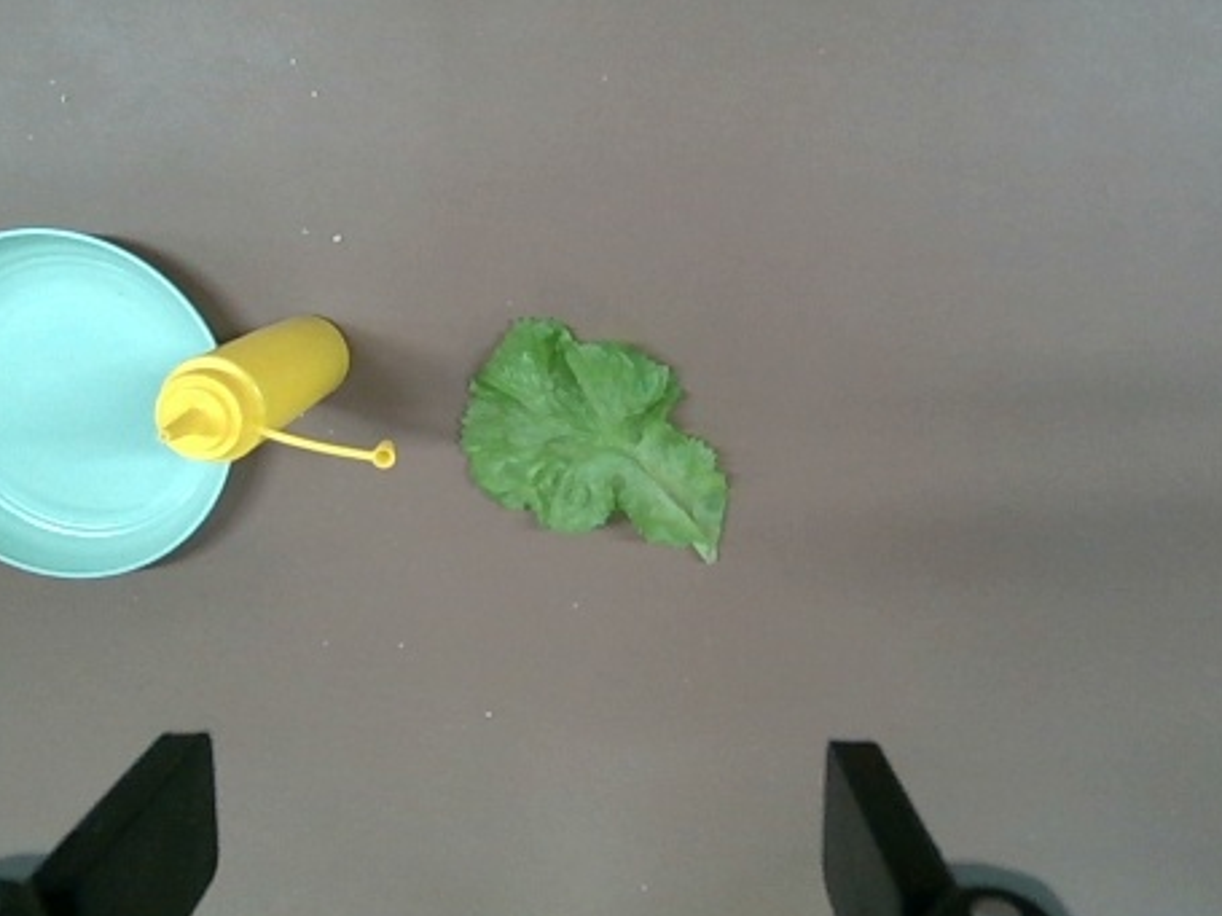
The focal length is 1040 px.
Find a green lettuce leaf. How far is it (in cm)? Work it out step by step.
Location: (570, 436)
Edge pixels: (467, 408), (715, 457)
Size in the image = √((715 - 467)² + (457 - 408)²) = 253 px
Physical size ≈ 14.0 cm
Distance from the camera = focal length × physical size / size in the image = 1040 × 14.0 / 253 = 57.5 cm
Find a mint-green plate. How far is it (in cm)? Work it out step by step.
Location: (33, 347)
Edge pixels: (33, 230), (69, 575)
Size in the image = √((69 - 33)² + (575 - 230)²) = 347 px
Physical size ≈ 19.6 cm
Distance from the camera = focal length × physical size / size in the image = 1040 × 19.6 / 347 = 58.7 cm
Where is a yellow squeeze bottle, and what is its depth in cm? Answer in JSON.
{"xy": [229, 401], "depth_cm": 43.6}
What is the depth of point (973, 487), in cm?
58.3
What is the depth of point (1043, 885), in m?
0.635
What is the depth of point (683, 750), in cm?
62.6
